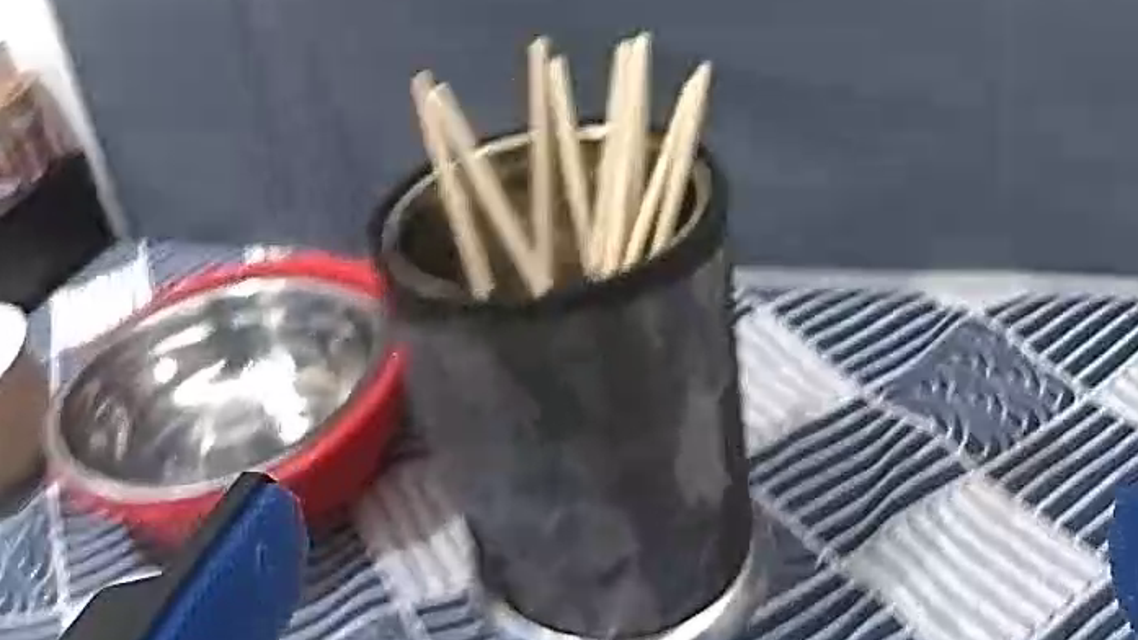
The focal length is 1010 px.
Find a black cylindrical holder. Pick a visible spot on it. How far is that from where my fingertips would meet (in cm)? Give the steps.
Where the fingertips would meet: at (702, 477), depth ≈ 12.9 cm
Black cylindrical holder: at (583, 413), depth ≈ 27.0 cm
Forward = object depth − fingertip depth = 27.0 − 12.9 = 14.1 cm
Right of the fingertips ≈ -3.1 cm
Down from the fingertips ≈ 2.2 cm
Total distance = √(forward² + right² + down²) = √(14.1² + (-3.1)² + 2.2²) = 14.6 cm
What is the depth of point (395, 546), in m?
0.38
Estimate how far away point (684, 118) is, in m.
0.31
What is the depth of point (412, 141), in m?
0.54
